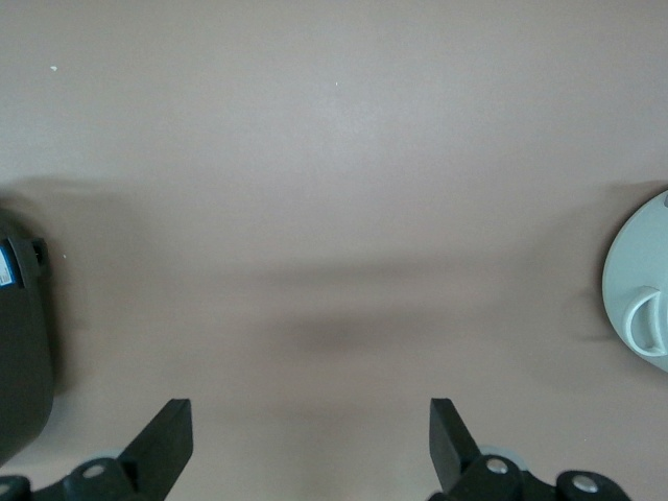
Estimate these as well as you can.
> camera to point (341, 420) distance pls
(1) 27 centimetres (2) 58 centimetres (3) 127 centimetres (4) 12 centimetres
(2)
> Estimate how far from the lens point (95, 283) is.
(1) 86 centimetres (2) 56 centimetres
(2)
> Would you say point (354, 432) lies more than 120 centimetres from where the camera is?
(1) No (2) Yes
(1)
> How far off is point (603, 154) from whoever took this picture?
(1) 50 centimetres (2) 79 centimetres
(1)
> Give me the range from the camera to point (497, 304).
(1) 16 centimetres (2) 8 centimetres (3) 54 centimetres (4) 29 centimetres
(3)
> What depth does the camera see point (500, 303) at?
(1) 28 centimetres (2) 54 centimetres
(2)
> Give me the direct distance from point (500, 303) to point (354, 432).
(1) 53 centimetres (2) 28 centimetres
(2)
